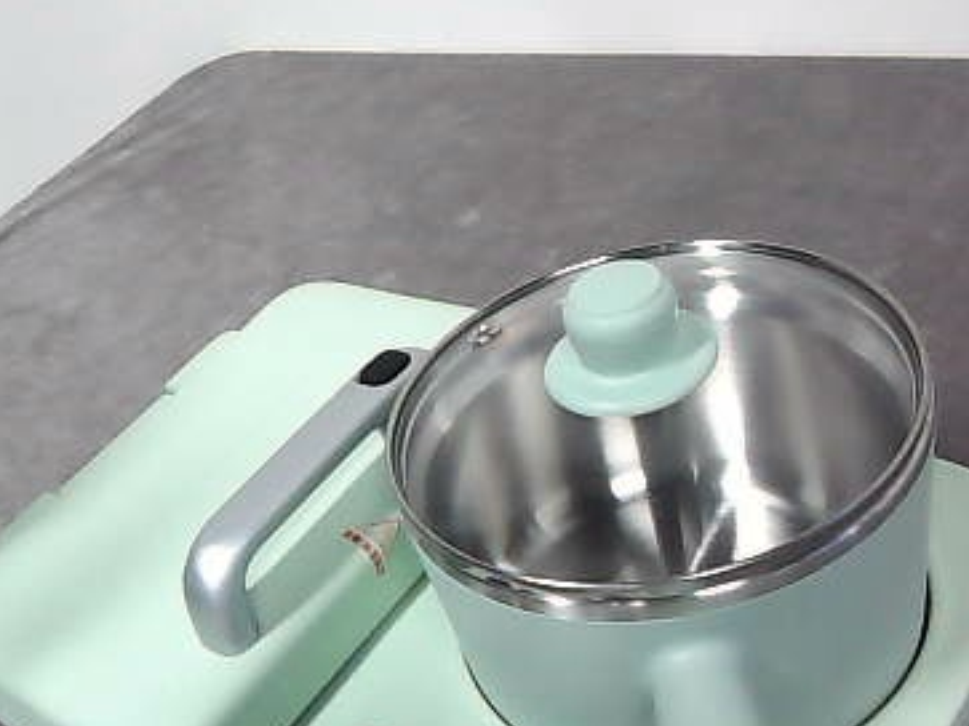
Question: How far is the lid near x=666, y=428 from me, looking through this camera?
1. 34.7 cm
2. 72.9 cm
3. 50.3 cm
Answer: 1.

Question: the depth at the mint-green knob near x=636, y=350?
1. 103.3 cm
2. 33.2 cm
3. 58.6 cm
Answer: 2.

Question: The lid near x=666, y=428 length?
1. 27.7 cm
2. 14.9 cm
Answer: 2.

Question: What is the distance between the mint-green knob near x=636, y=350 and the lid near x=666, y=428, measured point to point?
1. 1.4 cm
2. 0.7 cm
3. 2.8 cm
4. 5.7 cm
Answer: 3.

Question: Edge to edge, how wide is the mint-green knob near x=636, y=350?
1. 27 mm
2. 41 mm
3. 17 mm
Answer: 2.

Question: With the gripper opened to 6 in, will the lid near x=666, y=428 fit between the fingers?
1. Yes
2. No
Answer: 1.

